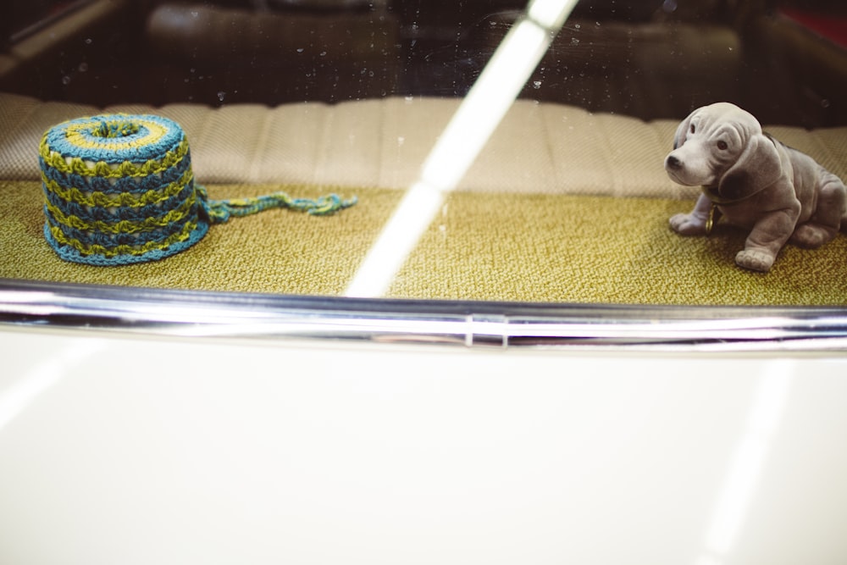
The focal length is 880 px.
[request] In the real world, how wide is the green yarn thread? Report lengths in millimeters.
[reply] Close to 13mm.
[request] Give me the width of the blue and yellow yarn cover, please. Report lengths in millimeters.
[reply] The blue and yellow yarn cover: about 110mm.
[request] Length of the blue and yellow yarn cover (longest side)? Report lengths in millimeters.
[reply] around 235mm
